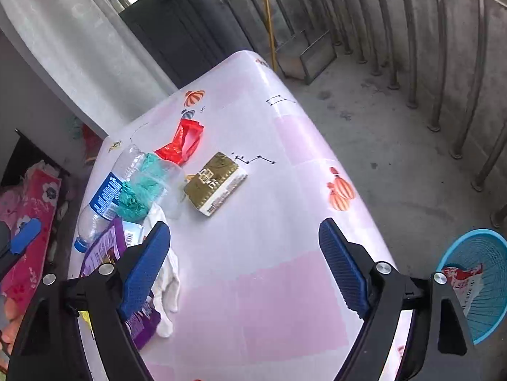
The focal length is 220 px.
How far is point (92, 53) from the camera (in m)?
0.631
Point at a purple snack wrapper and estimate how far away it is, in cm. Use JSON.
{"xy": [109, 246], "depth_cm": 22.9}
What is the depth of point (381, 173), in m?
0.657
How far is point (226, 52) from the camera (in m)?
0.867
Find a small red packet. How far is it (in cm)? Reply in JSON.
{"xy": [179, 151], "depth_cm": 36.4}
